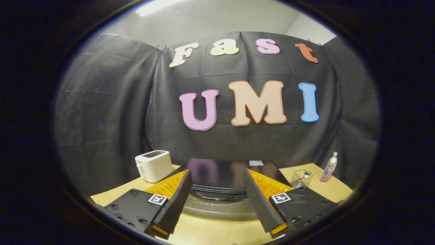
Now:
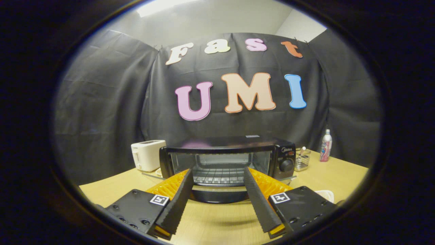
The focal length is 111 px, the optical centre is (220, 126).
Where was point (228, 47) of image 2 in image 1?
[236, 49]
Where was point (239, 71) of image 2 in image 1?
[249, 78]
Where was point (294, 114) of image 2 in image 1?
[305, 129]
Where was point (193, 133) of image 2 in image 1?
[198, 143]
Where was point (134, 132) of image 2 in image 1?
[139, 139]
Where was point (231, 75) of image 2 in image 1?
[239, 83]
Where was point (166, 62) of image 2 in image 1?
[170, 64]
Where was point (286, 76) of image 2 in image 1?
[300, 85]
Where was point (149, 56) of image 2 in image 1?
[152, 57]
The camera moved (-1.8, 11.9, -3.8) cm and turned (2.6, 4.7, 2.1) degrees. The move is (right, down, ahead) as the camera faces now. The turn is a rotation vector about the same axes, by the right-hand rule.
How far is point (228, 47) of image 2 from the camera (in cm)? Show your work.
Same point in image 1: (236, 49)
Lens distortion: too large to triangulate
Depth ≈ 72.9 cm
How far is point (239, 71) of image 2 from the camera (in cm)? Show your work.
Same point in image 1: (249, 78)
Lens distortion: too large to triangulate
Depth ≈ 69.1 cm
